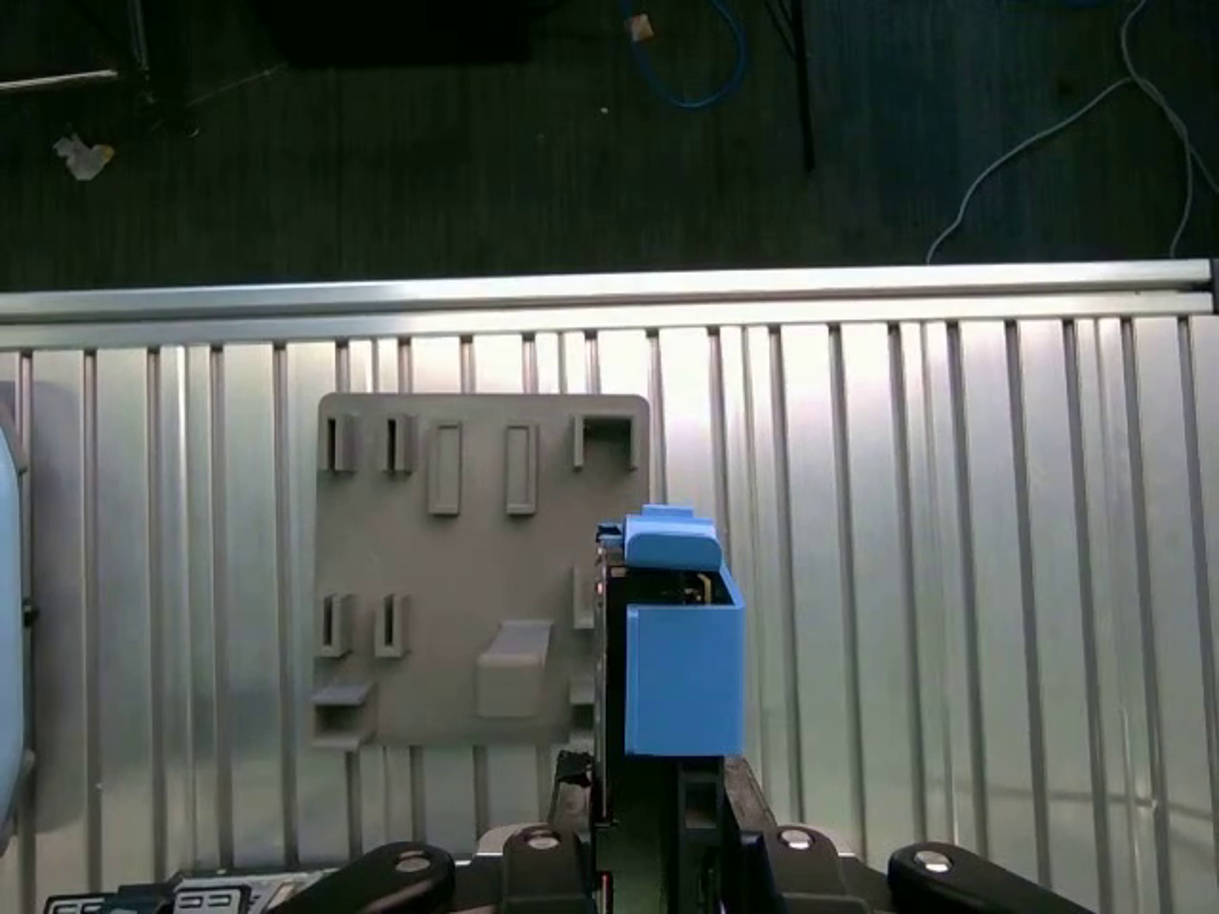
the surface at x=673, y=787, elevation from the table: 36 cm
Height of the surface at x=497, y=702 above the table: 15 cm
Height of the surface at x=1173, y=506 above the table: 0 cm
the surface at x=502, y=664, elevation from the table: 14 cm
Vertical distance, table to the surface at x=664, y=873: 36 cm
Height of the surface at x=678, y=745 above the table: 37 cm
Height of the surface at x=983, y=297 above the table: 0 cm
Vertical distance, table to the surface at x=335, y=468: 3 cm
